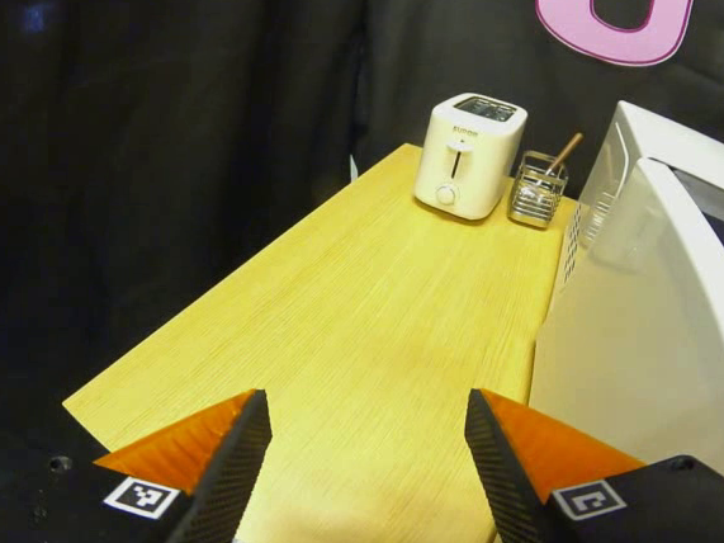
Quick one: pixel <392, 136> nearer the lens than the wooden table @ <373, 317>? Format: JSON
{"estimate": false}

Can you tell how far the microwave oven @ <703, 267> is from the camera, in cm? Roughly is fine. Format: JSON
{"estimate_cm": 14}

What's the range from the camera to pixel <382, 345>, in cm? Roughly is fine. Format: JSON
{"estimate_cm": 38}

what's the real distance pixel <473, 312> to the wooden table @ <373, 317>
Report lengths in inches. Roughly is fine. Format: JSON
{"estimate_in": 4}

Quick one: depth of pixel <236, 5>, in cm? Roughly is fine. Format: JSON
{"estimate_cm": 41}

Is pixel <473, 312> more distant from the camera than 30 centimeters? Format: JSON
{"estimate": true}

